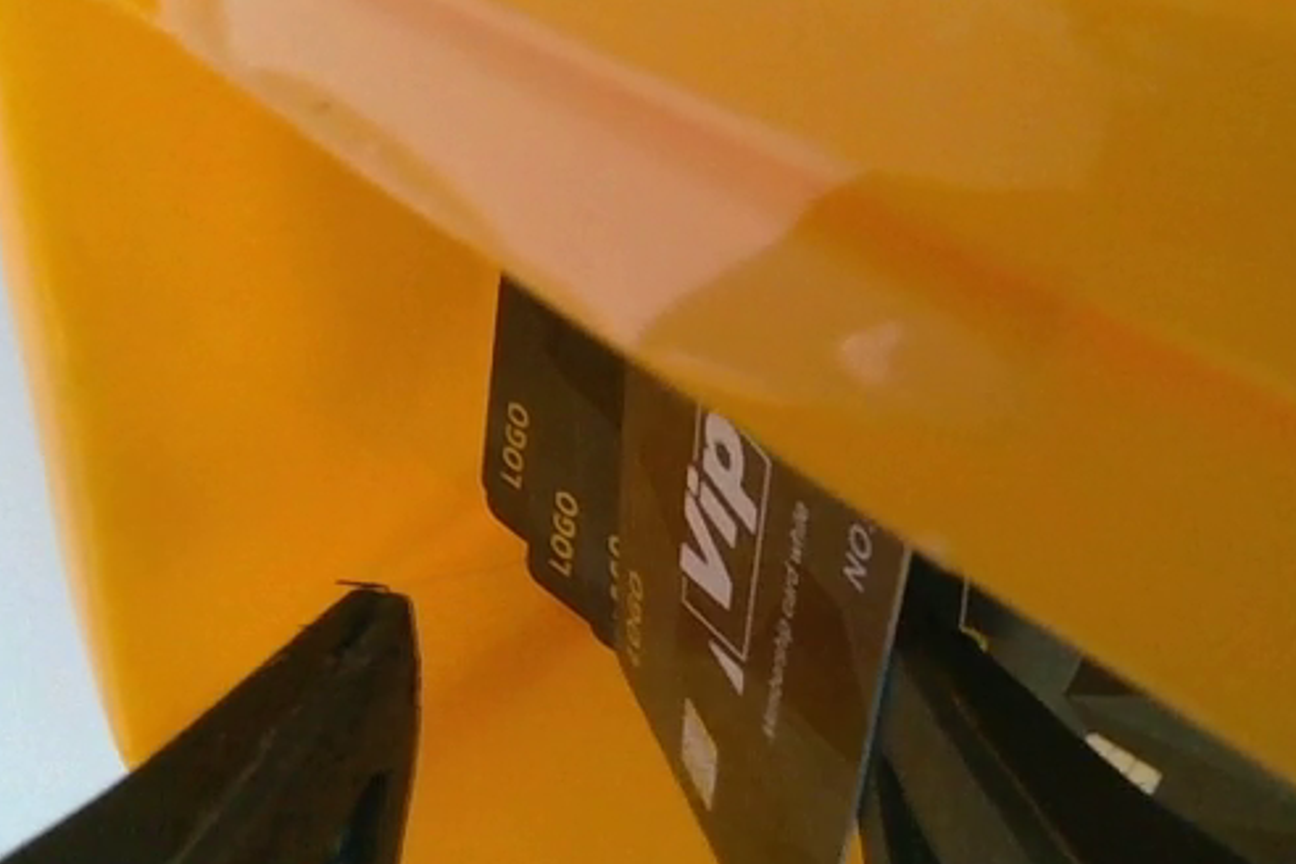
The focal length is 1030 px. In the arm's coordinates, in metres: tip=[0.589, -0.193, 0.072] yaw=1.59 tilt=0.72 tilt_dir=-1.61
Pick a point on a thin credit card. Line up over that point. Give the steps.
Thin credit card: at (759, 588)
Spot straight below the gripper: (716, 578)
Offset right in the image ≈ 0.006 m
Offset up in the image ≈ 0.003 m
Image right, in the arm's axes = (cos(yaw), sin(yaw)) = (cos(1.59), sin(1.59)) = (-0.019, 1.000)
Image up, in the arm's axes = (-sin(yaw), cos(yaw)) = (-1.000, -0.019)
Move = offset right · image right + offset up · image up = 0.006 · (-0.019, 1.000) + 0.003 · (-1.000, -0.019) = (-0.003, 0.006) m
New position = tip + move = (0.589, -0.193) + (-0.003, 0.006) = (0.586, -0.187) m
Length of the move = √((-0.003)² + 0.006²) = 0.007 m
Already lined up (within 0.02 m)? 0.007 < 0.02, so yes
